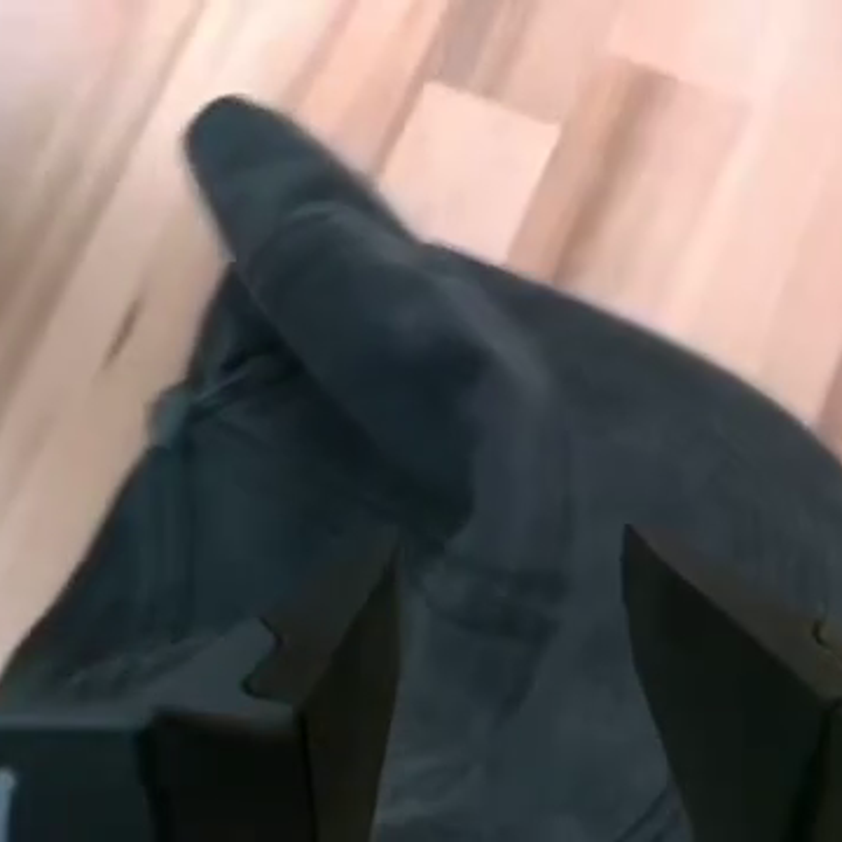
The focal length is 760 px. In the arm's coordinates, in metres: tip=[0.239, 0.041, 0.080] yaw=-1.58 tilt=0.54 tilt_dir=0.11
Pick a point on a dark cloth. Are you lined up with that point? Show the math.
Dark cloth: pixel (412, 396)
Spot straight below the gripper: (514, 565)
Offset right in the image ≈ -0.024 m
Offset up in the image ≈ 0.042 m
Image right, in the arm's axes = (cos(yaw), sin(yaw)) = (cos(-1.58), sin(-1.58)) = (-0.009, -1.000)
Image up, in the arm's axes = (-sin(yaw), cos(yaw)) = (1.000, -0.009)
Move = offset right * image right + offset up * image up = -0.024 * (-0.009, -1.000) + 0.042 * (1.000, -0.009) = (0.042, 0.024) m
Target = tip + move = (0.239, 0.041) + (0.042, 0.024) = (0.281, 0.065) m
Length of the move = sqrt(0.042^2 + 0.024^2) = 0.048 m
Lined up (within 0.02 m)? 0.048 >= 0.02, so no
